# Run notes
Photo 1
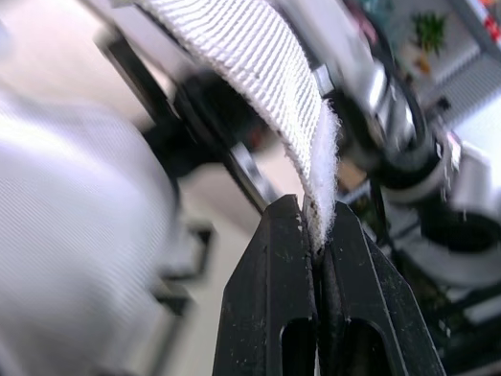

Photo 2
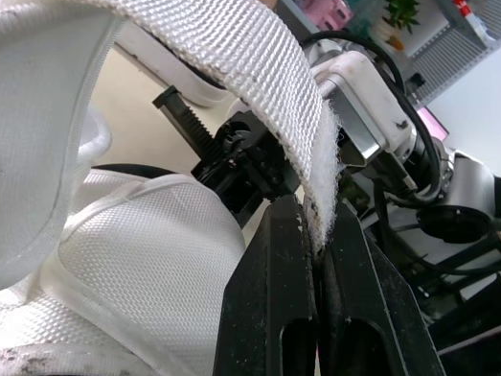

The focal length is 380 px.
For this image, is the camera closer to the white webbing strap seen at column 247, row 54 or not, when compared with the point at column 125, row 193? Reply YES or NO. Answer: YES
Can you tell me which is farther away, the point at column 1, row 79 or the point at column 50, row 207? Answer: point at column 50, row 207
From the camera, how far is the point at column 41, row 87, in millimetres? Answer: 75
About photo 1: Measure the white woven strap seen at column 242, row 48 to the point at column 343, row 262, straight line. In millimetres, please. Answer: 44
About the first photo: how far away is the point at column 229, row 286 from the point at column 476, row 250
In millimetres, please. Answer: 291
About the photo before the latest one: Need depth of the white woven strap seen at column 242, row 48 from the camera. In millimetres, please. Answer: 71
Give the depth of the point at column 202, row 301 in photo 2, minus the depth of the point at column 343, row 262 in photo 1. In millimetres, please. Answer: 58
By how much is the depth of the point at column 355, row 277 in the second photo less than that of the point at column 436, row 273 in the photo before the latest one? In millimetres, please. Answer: 252
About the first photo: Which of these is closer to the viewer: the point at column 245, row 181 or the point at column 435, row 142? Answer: point at column 245, row 181
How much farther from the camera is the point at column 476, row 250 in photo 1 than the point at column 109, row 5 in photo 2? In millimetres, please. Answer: 229
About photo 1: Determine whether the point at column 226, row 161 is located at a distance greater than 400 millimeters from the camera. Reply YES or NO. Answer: NO
